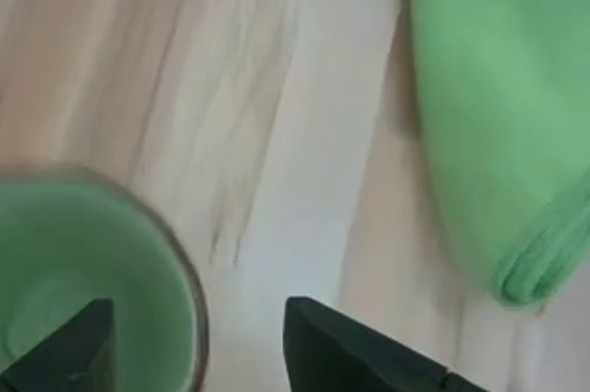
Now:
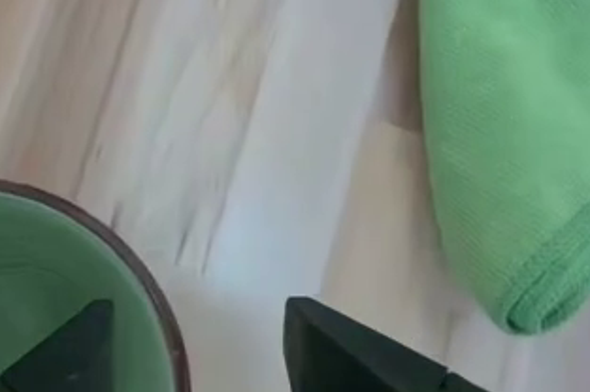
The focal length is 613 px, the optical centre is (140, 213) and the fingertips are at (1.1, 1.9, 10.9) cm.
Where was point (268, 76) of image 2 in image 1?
[285, 99]
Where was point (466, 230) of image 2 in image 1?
[462, 219]
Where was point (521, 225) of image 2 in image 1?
[508, 209]
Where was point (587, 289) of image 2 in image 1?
[572, 262]
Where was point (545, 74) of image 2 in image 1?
[527, 81]
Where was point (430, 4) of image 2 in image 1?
[421, 28]
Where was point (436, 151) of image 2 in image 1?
[434, 155]
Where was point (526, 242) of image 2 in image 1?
[513, 223]
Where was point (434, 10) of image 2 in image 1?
[425, 33]
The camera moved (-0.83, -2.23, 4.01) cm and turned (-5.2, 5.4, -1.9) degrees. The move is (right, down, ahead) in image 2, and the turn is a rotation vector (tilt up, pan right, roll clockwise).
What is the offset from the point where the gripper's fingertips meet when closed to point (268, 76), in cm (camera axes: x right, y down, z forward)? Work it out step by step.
Same point in image 1: (285, 99)
Lens distortion: small
Without the rotation = (285, 99) rotated by (5.2, -5.4, 1.9) degrees = (232, 47)
Disparity in x = 232 - 268 = -36 px
Pixels from centre = 232 - 140 = 92 px
Depth = (focal length * move right - pixels from centre * move ahead) / disparity = (613 * (-0.83) - 92 * 4.01) / (-36) = (-508.79 - 368.92) / (-36) = -877.71 / (-36) = 24.4 cm
Right of the camera = (x - centre x) * depth / focal length = (268 - 140) * 24.4 / 613 = 5.1 cm
Down from the camera = (y - centre y) * depth / focal length = (76 - 213) * 24.4 / 613 = -5.5 cm
Offset = (right, down, depth) - fingertips = (5.1, -5.5, 24.4) - (1.1, 1.9, 10.9) = (4.0, -7.4, 13.5) cm
Between the fingers? no
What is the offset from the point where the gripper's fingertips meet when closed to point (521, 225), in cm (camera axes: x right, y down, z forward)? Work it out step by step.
Same point in image 1: (508, 209)
Lens distortion: small
Without the rotation = (508, 209) rotated by (5.2, -5.4, 1.9) degrees = (435, 165)
Disparity in x = 435 - 521 = -86 px
Pixels from centre = 435 - 140 = 295 px
Depth = (focal length * move right - pixels from centre * move ahead) / disparity = (613 * (-0.83) - 295 * 4.01) / (-86) = (-508.79 - 1182.95) / (-86) = -1691.74 / (-86) = 19.7 cm
Right of the camera ≈ 12.4 cm
Down from the camera ≈ 0.4 cm
Offset = (right, down, depth) - fingertips = (12.4, 0.4, 19.7) - (1.1, 1.9, 10.9) = (11.3, -1.5, 8.8) cm
Between the fingers? no
